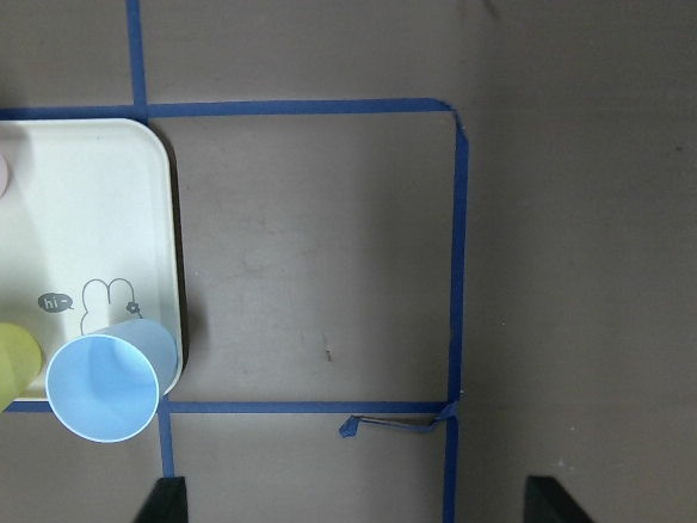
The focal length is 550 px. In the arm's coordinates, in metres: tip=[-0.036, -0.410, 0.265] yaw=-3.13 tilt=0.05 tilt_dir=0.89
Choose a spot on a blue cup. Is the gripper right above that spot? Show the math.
Blue cup: pixel (109, 376)
Where the gripper would land: (346, 307)
Gap right in the picture ≈ -0.188 m
Gap up in the picture ≈ -0.048 m
Picture right, in the arm's axes = (cos(yaw), sin(yaw)) = (cos(-3.13), sin(-3.13)) = (-1.000, -0.012)
Picture up, in the arm's axes = (-sin(yaw), cos(yaw)) = (0.012, -1.000)
Move = gap right * picture right + gap up * picture up = -0.188 * (-1.000, -0.012) + (-0.048) * (0.012, -1.000) = (0.187, 0.050) m
New position = tip + move = (-0.036, -0.410) + (0.187, 0.050) = (0.151, -0.360) m
Distance to move = sqrt(0.187^2 + 0.050^2) = 0.194 m
Lined up (within 0.02 m)? 0.194 >= 0.02, so no
